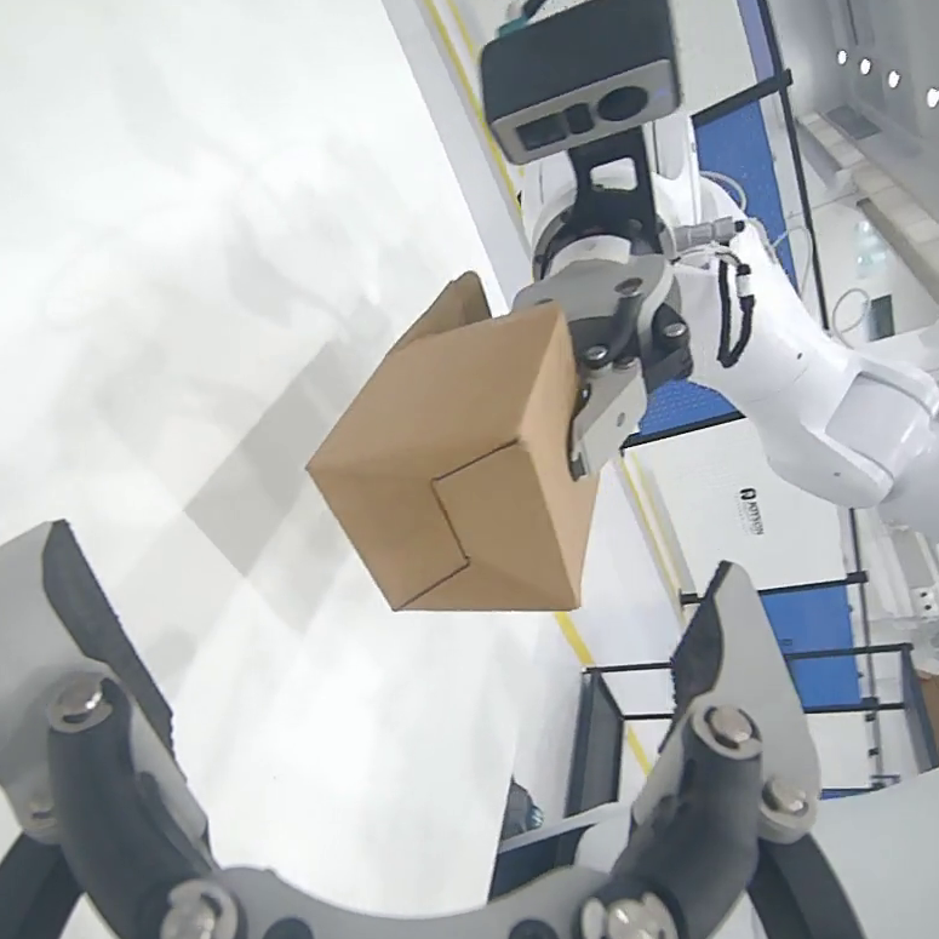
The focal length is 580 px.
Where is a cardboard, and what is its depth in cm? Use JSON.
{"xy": [445, 477], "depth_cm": 18.4}
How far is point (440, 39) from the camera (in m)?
2.446
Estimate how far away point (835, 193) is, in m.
5.105
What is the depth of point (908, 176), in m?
5.115
